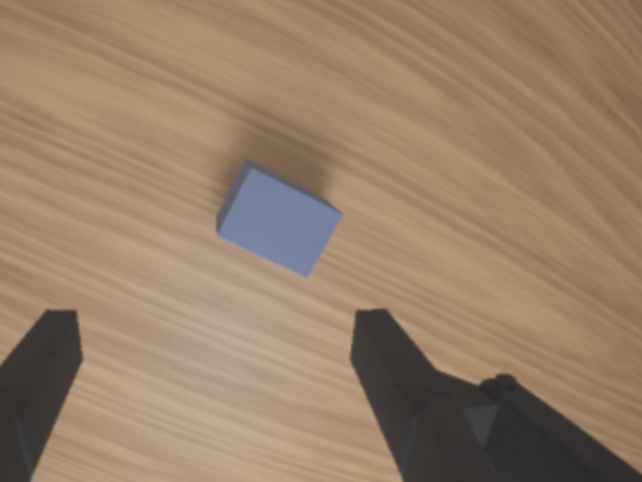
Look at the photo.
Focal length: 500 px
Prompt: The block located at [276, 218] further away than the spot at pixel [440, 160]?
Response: no

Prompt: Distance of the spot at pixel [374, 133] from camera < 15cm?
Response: no

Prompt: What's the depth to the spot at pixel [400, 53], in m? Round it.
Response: around 0.26m

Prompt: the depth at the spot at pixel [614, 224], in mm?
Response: around 325mm

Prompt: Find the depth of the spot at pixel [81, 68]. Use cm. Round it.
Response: around 22cm

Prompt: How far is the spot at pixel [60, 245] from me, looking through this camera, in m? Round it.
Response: around 0.25m

